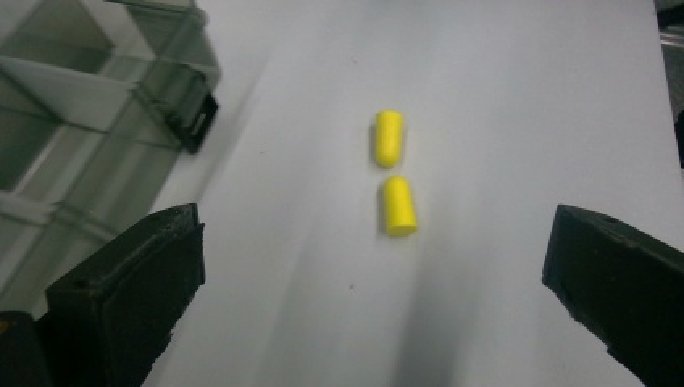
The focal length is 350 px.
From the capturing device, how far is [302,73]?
0.18m

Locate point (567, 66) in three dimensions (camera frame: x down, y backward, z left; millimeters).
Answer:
(-68, -185, -120)

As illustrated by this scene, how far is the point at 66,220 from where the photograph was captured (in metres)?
0.11

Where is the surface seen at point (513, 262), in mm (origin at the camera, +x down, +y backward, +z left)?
(28, -142, -70)

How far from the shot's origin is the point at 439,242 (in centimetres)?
14.6

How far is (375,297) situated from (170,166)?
0.346 ft

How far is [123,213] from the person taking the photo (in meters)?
0.13

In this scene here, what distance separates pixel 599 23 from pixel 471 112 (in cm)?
10.4

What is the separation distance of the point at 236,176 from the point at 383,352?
0.10 meters

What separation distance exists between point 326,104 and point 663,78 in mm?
176

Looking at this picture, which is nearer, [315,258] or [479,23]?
[315,258]

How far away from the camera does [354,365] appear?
12.7 cm

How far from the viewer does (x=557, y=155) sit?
6.41 inches

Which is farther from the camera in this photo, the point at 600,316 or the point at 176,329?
the point at 176,329

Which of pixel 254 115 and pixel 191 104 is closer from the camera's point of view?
pixel 191 104

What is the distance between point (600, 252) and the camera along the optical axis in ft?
0.24

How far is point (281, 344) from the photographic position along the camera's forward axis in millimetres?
130

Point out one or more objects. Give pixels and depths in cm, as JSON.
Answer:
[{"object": "latch", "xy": [197, 121], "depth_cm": 15.2}]
